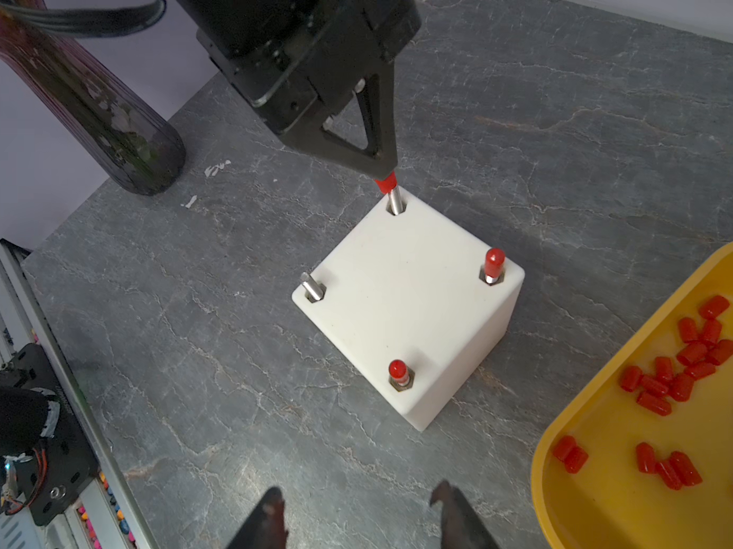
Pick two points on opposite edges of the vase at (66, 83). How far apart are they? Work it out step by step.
Physical size: about 7.1 cm
Edges: (47, 107), (91, 55)
Size in pixels = sqrt((91 - 47)^2 + (107 - 55)^2) = 68 px
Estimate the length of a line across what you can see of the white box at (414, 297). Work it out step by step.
Physical size: about 10.6 cm
Edges: (354, 365), (471, 234)
Size in pixels = sqrt((471 - 354)^2 + (365 - 234)^2) = 176 px
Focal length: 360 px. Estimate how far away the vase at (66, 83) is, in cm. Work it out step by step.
Distance = focal length * physical size / size in pixels = 360 * 7.1 / 68 = 37.6 cm
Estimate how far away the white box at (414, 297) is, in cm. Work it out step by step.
Distance = focal length * physical size / size in pixels = 360 * 10.6 / 176 = 21.7 cm
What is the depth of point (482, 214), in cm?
35.4
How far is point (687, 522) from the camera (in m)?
0.23
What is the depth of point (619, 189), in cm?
32.9
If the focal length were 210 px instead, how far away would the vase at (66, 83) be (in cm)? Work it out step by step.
Distance = focal length * physical size / size in pixels = 210 * 7.1 / 68 = 21.9 cm
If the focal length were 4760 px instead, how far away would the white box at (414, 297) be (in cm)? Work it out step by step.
Distance = focal length * physical size / size in pixels = 4760 * 10.6 / 176 = 286.7 cm
